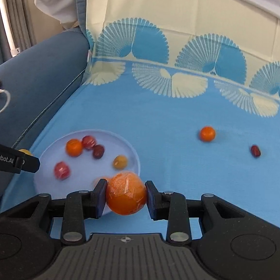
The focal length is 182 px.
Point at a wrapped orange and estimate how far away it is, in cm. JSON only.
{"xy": [125, 193], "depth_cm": 11.8}
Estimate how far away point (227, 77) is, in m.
0.571
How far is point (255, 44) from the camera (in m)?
0.463
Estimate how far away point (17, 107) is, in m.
0.338
